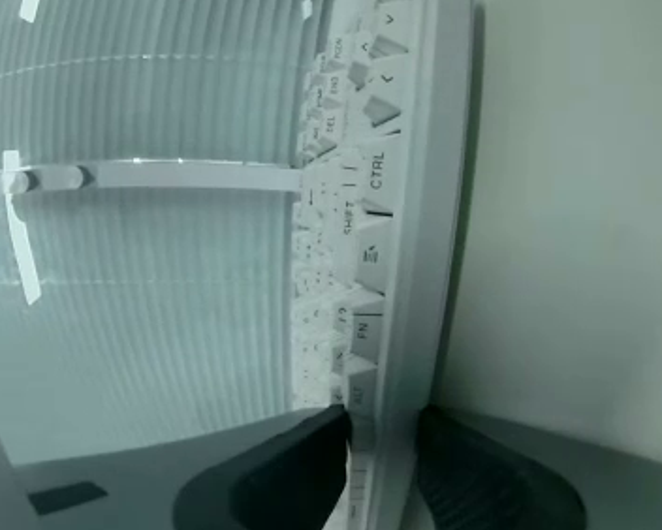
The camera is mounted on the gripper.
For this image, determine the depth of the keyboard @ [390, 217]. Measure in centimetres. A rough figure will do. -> Maybe 8 centimetres.
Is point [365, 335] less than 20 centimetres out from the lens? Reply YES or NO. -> YES.
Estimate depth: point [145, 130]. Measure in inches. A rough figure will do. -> Maybe 13 inches.
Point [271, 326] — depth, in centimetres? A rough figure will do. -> Around 48 centimetres.
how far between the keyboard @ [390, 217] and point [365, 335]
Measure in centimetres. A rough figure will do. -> About 4 centimetres.
